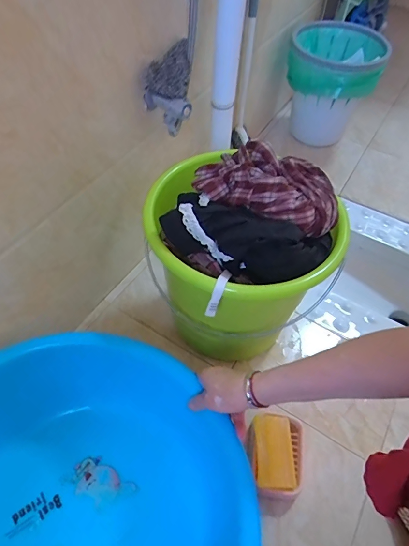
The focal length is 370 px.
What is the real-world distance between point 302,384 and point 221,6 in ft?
2.025

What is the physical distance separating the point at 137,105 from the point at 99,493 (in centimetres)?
64.6

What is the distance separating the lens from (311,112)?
107.5 centimetres

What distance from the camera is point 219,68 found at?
0.716m

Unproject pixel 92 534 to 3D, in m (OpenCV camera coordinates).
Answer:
(-0.174, 0.405, 0.577)

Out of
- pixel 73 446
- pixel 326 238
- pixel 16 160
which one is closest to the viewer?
pixel 16 160

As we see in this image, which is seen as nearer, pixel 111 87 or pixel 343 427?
pixel 111 87

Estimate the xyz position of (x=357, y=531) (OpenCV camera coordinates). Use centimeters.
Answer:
(24.1, 40.5, 58.4)

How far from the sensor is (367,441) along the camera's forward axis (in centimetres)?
67.4

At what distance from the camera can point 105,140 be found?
1.970 ft

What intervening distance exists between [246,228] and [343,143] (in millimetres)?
817

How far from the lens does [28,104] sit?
0.462m

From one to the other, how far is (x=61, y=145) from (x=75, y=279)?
0.263m

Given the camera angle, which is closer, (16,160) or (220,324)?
(16,160)

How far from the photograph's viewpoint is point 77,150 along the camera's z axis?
0.557 m

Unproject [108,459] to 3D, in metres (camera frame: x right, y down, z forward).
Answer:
(-0.163, 0.314, 0.628)

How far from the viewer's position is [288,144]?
3.895 feet

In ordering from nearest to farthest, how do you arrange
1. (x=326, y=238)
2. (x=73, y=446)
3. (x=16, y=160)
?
(x=16, y=160) → (x=326, y=238) → (x=73, y=446)

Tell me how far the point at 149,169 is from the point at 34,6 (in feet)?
1.161

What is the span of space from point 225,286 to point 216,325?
0.483ft

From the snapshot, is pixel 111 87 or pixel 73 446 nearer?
pixel 111 87

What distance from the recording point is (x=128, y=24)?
540 mm

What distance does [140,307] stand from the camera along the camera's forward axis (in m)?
0.820
